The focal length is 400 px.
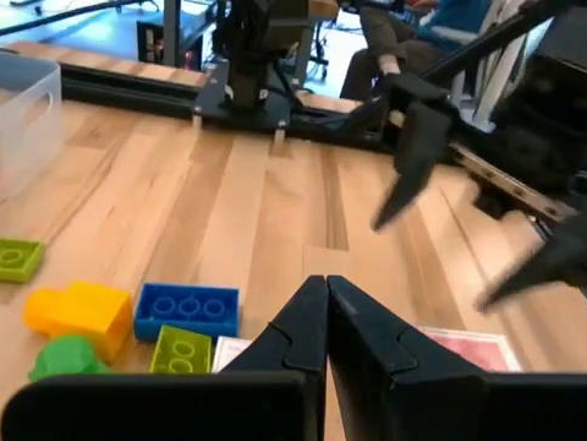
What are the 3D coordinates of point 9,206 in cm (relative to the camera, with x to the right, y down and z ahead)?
(-24.3, -1.2, 33.5)

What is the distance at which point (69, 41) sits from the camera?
3.002 metres

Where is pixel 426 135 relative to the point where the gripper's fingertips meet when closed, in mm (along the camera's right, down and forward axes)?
(68, -70, 123)

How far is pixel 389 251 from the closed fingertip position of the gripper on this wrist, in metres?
0.278

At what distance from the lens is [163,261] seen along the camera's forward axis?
316 mm

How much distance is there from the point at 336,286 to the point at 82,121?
477 mm

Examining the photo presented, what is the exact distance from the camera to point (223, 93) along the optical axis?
1.767 feet

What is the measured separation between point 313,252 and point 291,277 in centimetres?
3.9

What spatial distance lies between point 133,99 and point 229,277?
1.057 feet

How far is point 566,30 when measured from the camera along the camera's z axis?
0.624ft

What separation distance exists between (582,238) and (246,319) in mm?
209

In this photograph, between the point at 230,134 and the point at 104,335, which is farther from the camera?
the point at 230,134

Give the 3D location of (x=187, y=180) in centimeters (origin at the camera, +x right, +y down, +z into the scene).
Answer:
(-11.0, -4.1, 41.2)

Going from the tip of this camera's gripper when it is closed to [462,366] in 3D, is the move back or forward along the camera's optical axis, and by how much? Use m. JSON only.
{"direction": "back", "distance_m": 0.050}

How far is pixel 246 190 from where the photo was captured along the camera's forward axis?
1.363ft

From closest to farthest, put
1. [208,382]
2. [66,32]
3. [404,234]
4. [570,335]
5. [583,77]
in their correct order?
[208,382] < [583,77] < [570,335] < [404,234] < [66,32]

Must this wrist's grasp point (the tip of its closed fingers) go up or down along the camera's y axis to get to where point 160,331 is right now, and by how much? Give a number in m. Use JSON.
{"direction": "down", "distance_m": 0.046}

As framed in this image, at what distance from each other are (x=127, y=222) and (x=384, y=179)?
29.8 centimetres

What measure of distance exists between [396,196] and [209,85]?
41.4 cm

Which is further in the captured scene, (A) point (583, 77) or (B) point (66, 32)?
(B) point (66, 32)

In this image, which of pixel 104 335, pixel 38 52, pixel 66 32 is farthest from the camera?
pixel 66 32

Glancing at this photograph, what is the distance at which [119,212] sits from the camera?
0.354 meters

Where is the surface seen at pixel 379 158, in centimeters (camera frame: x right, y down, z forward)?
(11.5, -8.3, 53.1)

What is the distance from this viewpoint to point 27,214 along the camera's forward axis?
1.085 feet

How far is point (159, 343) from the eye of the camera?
22.6 cm

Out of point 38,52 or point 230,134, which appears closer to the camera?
point 230,134

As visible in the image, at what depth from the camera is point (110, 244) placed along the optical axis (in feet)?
1.052
